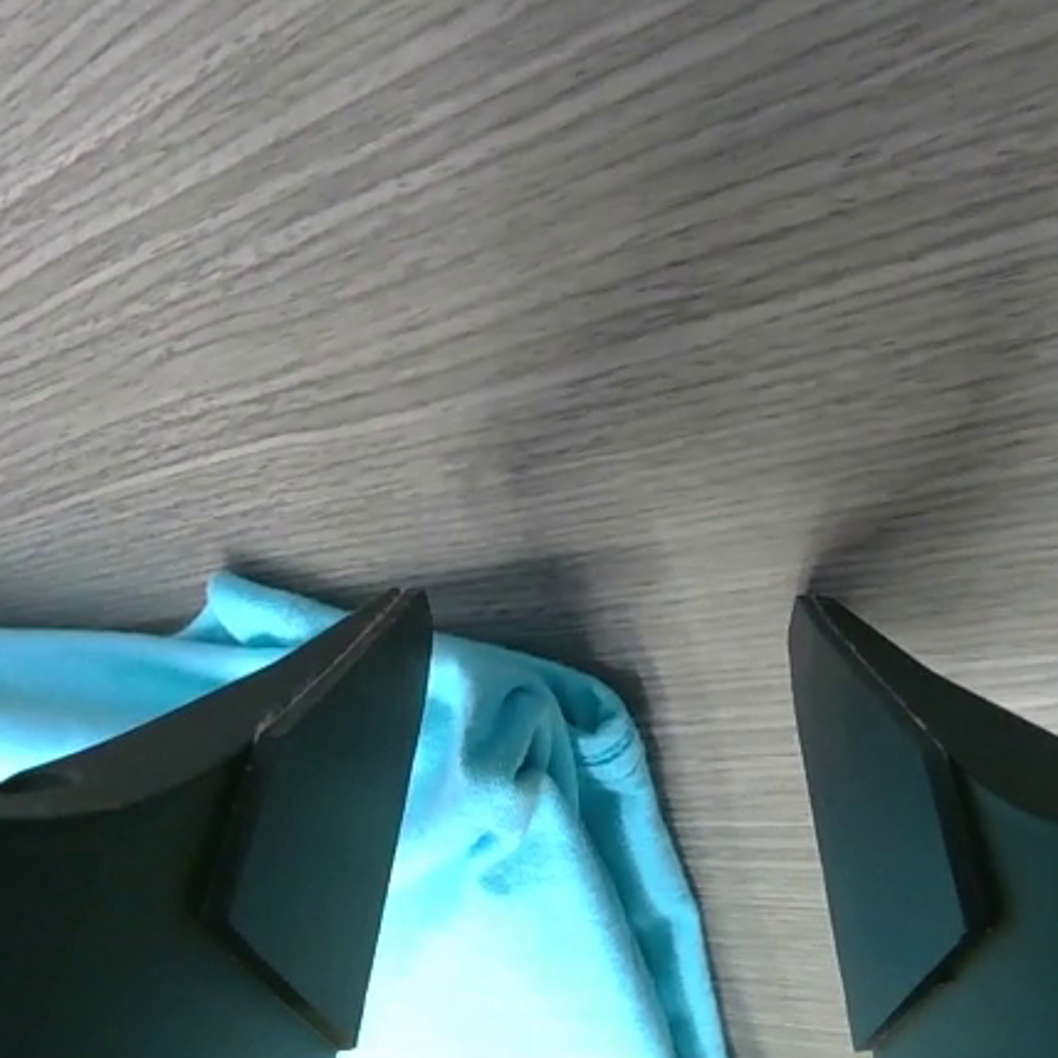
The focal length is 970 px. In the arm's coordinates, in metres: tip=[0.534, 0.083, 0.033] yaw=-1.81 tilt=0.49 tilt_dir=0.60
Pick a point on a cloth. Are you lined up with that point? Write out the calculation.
Cloth: pixel (545, 947)
Spot straight below the gripper: (634, 565)
Offset right in the picture ≈ -0.011 m
Offset up in the picture ≈ -0.083 m
Picture right, in the arm's axes = (cos(yaw), sin(yaw)) = (cos(-1.81), sin(-1.81)) = (-0.237, -0.972)
Picture up, in the arm's axes = (-sin(yaw), cos(yaw)) = (0.972, -0.237)
Move = offset right * picture right + offset up * picture up = -0.011 * (-0.237, -0.972) + (-0.083) * (0.972, -0.237) = (-0.078, 0.030) m
Target = tip + move = (0.534, 0.083) + (-0.078, 0.030) = (0.456, 0.113) m
Length of the move = sqrt((-0.078)^2 + 0.030^2) = 0.084 m
Lined up (within 0.02 m)? 0.084 >= 0.02, so no
